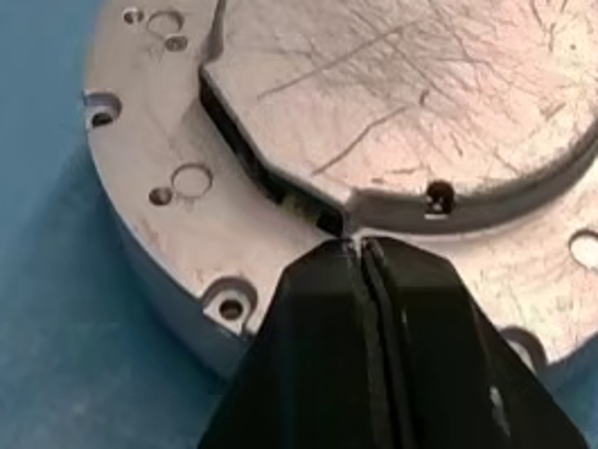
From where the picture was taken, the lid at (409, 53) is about 0.114 m away.
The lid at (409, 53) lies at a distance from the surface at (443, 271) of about 0.036 m.
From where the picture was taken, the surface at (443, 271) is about 0.089 m away.
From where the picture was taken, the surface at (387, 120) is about 0.108 m away.
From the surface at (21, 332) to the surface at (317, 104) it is 0.059 m.
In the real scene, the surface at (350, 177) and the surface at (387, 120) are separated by 0.010 m, point to point.
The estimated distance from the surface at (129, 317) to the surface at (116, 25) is 0.045 m.
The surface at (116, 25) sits 0.119 m from the camera.
